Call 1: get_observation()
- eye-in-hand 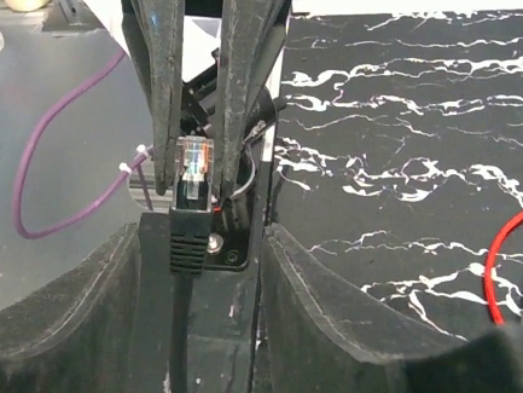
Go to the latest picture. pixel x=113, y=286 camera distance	10 cm
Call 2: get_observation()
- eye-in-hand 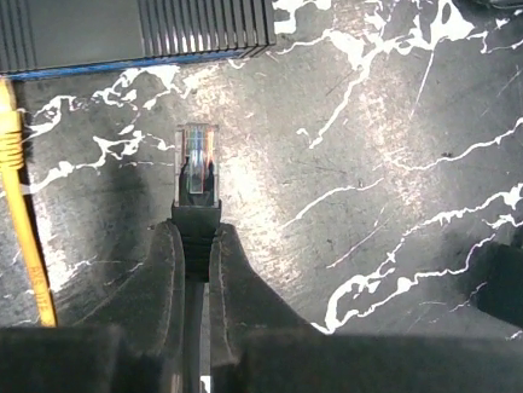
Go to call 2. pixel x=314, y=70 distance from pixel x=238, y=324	17 cm
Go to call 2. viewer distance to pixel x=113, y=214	21 cm
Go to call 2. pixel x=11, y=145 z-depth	19 cm
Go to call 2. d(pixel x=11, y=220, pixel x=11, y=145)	4 cm
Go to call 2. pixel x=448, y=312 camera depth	26 cm
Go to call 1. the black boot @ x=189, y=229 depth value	16 cm
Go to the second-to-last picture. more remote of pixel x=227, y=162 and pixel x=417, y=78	Pixel x=417, y=78
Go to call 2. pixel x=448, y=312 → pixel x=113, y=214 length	17 cm
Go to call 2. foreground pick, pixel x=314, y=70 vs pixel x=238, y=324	Pixel x=238, y=324
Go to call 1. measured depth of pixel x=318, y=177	53 cm
